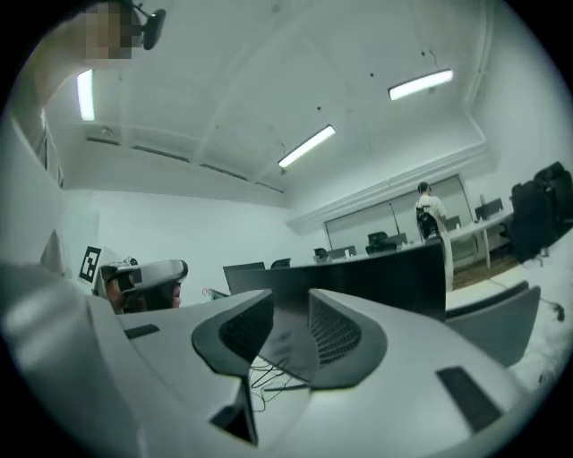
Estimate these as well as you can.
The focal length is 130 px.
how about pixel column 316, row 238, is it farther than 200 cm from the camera yes
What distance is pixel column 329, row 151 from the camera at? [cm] 306
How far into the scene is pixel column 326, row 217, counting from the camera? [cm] 365
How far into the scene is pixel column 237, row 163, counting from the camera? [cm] 301
